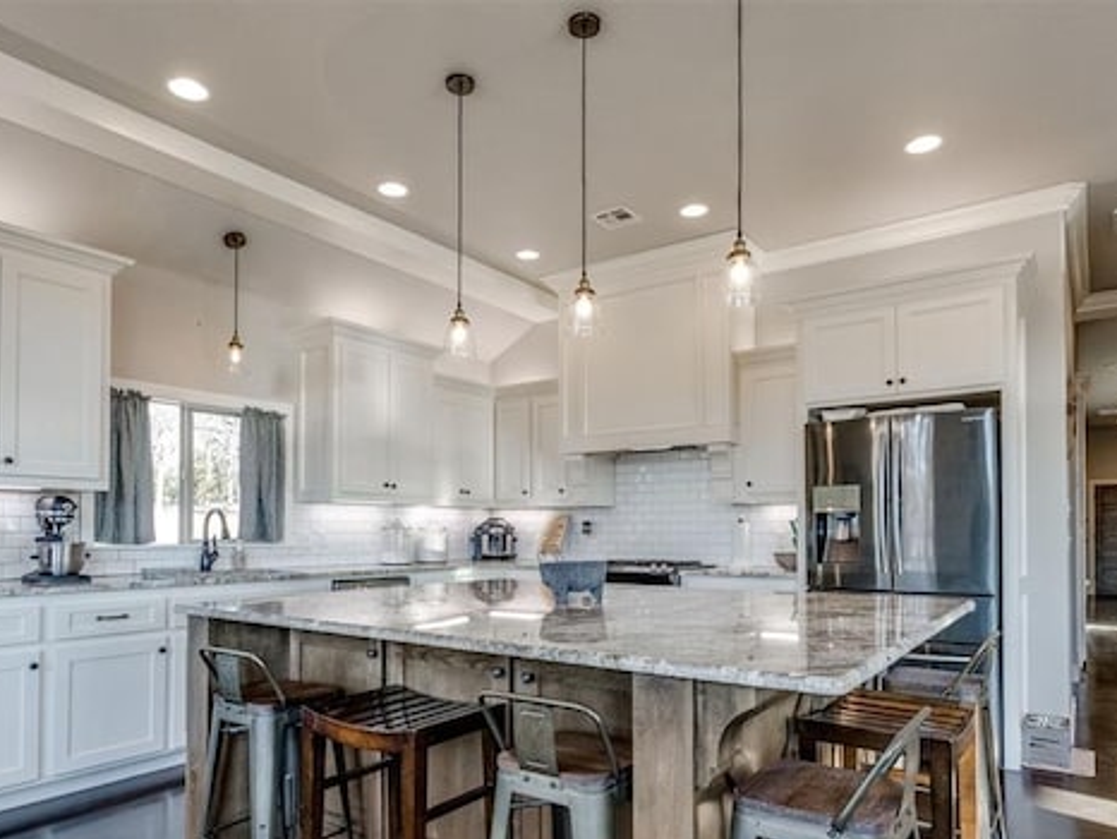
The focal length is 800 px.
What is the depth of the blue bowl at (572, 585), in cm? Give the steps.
Endpoints: (541, 581), (605, 581)
Actual size ≈ 21.3 cm
Size in pixels = 605 − 541 = 64 px
Distance = focal length × actual size / size in pixels = 800 × 21.3 / 64 = 266.2 cm
